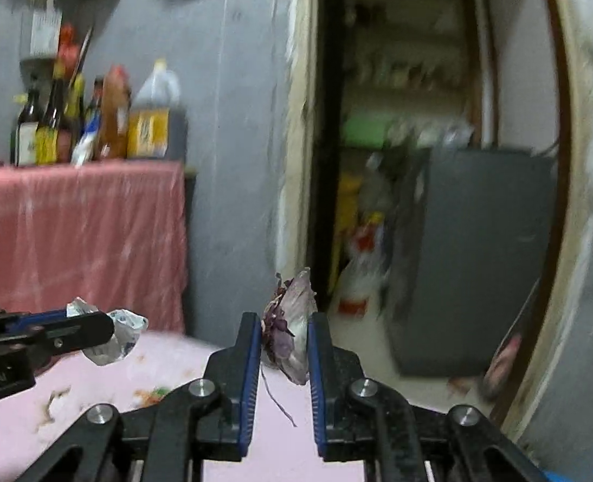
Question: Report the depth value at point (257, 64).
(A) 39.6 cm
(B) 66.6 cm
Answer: B

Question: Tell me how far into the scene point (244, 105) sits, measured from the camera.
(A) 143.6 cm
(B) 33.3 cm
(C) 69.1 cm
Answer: C

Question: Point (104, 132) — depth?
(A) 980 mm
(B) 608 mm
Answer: B

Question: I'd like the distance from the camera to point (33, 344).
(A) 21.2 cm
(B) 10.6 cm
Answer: B

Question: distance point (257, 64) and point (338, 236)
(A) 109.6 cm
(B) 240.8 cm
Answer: A

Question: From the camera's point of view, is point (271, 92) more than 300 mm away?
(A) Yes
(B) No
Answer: A

